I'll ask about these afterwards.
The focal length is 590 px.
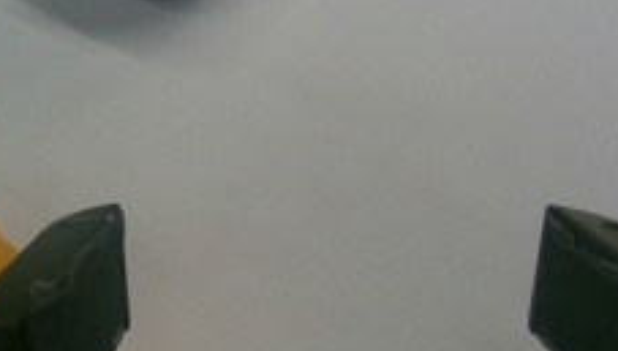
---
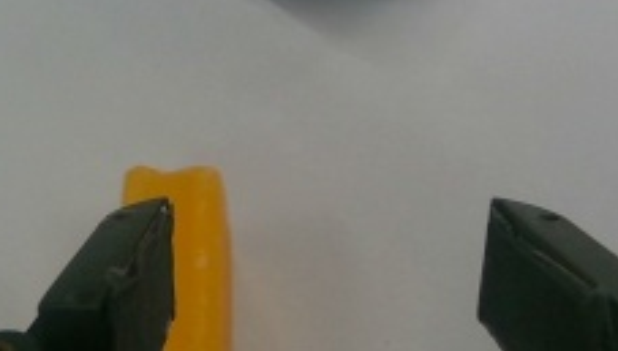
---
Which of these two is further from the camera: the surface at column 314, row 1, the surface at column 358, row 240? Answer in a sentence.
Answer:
From the camera's viewpoint, the farther of the surface at column 314, row 1 and the surface at column 358, row 240 is the surface at column 314, row 1.
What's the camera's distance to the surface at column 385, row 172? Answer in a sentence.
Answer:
Looking through the camera, the surface at column 385, row 172 is about 25.0 centimetres away.
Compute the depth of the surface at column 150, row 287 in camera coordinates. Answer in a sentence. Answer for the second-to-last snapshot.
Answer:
The estimated depth of the surface at column 150, row 287 from the camera is 20.9 centimetres.
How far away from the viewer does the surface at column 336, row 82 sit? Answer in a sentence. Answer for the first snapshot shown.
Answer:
The distance between the lens and the surface at column 336, row 82 is 26.3 centimetres.
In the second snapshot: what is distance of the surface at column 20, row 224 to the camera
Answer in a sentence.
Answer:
Measured from the camera, the surface at column 20, row 224 is 23.3 centimetres away.
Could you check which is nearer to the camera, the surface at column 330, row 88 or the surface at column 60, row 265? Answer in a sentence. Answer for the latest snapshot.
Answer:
From the camera's viewpoint, the closer of the surface at column 330, row 88 and the surface at column 60, row 265 is the surface at column 60, row 265.
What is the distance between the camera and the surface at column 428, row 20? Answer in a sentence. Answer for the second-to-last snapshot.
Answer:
The depth of the surface at column 428, row 20 is 28.4 centimetres.
